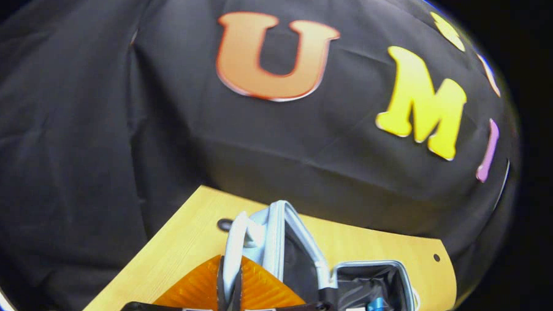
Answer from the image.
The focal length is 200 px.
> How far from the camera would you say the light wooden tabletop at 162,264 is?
Estimated at 25.7 centimeters.
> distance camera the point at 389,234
It's roughly 55.2 centimeters from the lens.
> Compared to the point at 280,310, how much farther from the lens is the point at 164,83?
by 37.9 centimeters
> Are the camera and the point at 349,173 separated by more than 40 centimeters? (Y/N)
Y.
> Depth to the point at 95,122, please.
The camera is 34.9 centimeters from the point at 95,122.
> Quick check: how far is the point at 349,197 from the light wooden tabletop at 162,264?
Estimated: 50.0 centimeters.
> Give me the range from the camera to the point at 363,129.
Somewhere near 45.4 centimeters.
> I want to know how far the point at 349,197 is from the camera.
About 51.9 centimeters.
